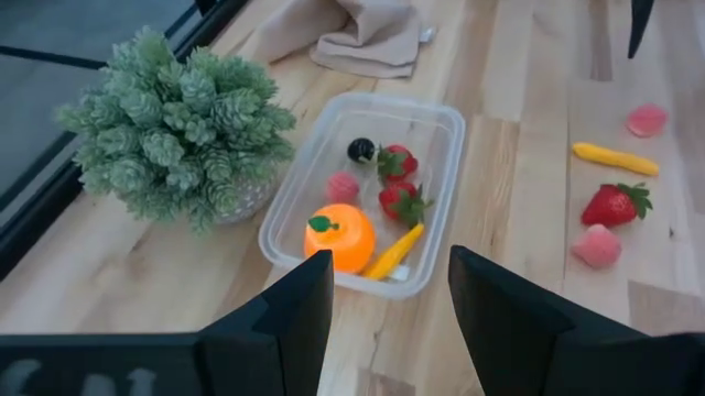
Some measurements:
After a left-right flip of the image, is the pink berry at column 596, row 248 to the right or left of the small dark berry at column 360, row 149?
left
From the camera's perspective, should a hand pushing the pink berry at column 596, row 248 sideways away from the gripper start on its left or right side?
left
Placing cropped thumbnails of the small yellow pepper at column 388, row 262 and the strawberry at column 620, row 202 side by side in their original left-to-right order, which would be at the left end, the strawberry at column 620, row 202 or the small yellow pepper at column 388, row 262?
the small yellow pepper
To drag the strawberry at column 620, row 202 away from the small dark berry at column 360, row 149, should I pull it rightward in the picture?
yes
